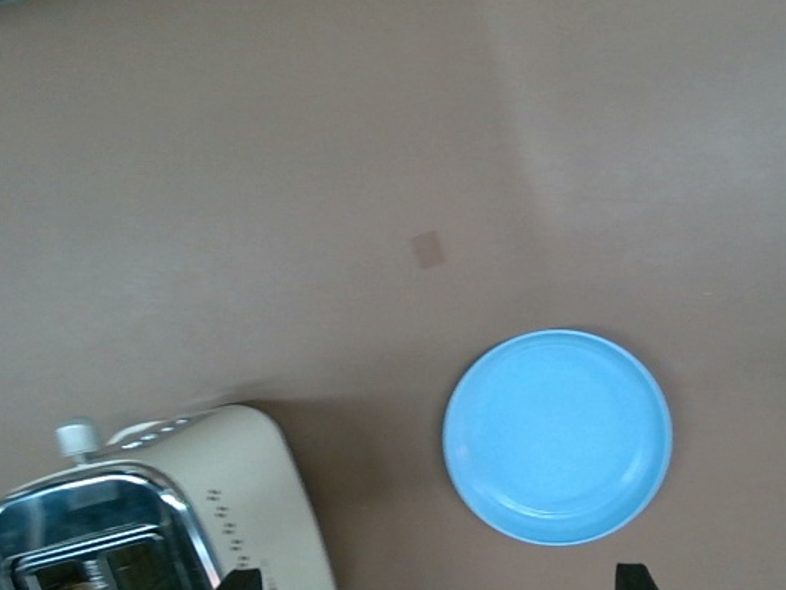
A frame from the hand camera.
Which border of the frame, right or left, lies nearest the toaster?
left
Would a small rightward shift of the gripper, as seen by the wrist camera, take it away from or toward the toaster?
away from
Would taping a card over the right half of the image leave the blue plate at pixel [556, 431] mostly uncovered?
no
